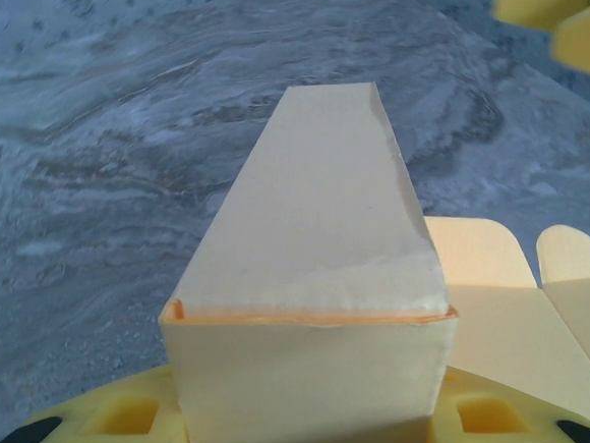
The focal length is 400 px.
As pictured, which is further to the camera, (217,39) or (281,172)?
(217,39)

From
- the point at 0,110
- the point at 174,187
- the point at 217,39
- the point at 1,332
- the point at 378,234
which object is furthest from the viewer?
the point at 217,39

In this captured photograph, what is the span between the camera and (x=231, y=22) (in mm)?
553

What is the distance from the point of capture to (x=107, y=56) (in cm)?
47.4

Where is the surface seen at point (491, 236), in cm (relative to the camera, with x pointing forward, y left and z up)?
(21.3, -10.6, -0.8)

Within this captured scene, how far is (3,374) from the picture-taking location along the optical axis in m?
0.27

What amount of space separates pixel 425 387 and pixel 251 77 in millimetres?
480

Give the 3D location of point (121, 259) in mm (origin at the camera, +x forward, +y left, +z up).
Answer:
(327, 142, -31)

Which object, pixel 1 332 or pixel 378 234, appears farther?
pixel 1 332

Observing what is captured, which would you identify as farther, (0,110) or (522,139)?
(522,139)

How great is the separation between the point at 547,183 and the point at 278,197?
0.48 meters

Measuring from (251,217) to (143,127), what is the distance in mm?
385

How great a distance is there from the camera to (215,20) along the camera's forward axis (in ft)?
1.81

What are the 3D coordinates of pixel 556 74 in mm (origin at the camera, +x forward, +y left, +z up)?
(590, -393, 220)

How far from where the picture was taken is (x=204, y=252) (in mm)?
64

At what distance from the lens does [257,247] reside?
0.210ft

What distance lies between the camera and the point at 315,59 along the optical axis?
53.1 cm

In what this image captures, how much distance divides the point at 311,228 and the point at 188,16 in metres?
0.57

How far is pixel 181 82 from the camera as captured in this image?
0.46m

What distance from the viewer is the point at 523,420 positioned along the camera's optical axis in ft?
0.20

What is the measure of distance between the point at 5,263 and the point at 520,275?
1.182ft

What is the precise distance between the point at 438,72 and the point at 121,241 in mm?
467

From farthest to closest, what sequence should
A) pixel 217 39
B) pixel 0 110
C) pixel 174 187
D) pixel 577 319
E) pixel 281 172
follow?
pixel 217 39 → pixel 0 110 → pixel 174 187 → pixel 577 319 → pixel 281 172
